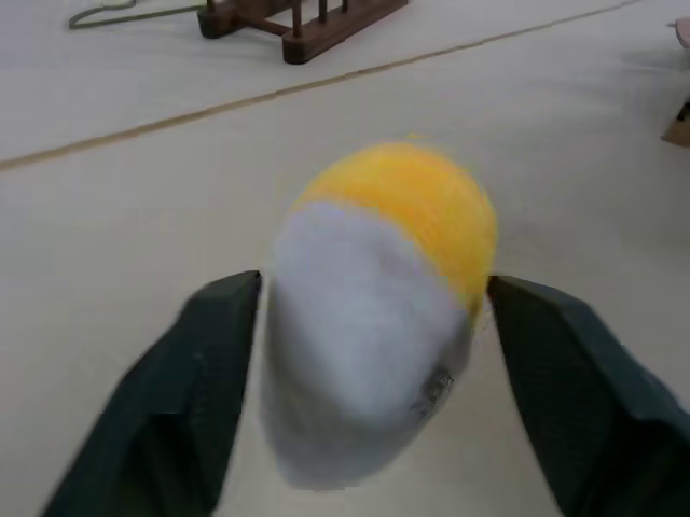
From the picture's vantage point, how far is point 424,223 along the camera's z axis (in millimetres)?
82

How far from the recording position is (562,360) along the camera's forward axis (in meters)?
0.070

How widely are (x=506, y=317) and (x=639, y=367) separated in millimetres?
29

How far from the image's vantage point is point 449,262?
0.084 metres

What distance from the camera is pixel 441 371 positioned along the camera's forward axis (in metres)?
0.088

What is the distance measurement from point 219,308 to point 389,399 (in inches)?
1.42

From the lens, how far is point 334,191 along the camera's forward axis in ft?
0.284

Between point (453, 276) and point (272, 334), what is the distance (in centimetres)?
4.1

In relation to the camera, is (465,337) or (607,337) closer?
(607,337)

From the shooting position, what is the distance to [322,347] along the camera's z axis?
0.081 metres

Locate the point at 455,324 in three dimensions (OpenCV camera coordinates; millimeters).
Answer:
(23, 13, 88)

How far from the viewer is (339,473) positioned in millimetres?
86

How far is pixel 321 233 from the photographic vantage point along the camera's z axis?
0.086 meters

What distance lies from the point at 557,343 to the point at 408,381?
2.8 centimetres

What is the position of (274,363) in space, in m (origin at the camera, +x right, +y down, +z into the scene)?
(-0.015, 0.023, 0.092)

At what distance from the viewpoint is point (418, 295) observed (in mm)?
81

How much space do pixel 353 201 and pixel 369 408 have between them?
0.040m

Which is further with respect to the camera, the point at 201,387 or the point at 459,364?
the point at 459,364

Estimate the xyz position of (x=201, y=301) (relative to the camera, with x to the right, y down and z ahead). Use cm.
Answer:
(-2.7, 0.8, 7.8)
